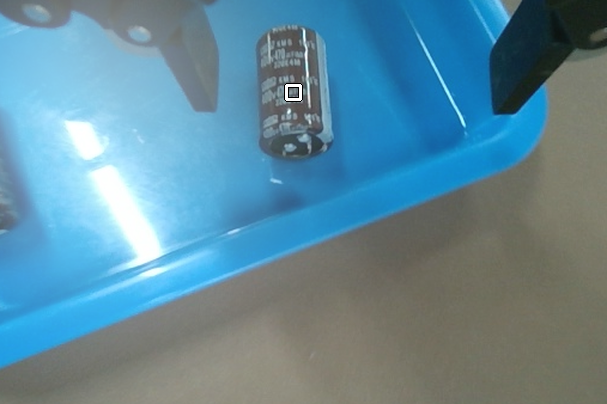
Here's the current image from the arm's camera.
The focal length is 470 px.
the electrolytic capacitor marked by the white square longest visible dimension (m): 0.053
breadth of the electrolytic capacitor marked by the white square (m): 0.028
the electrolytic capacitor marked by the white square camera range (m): 0.179
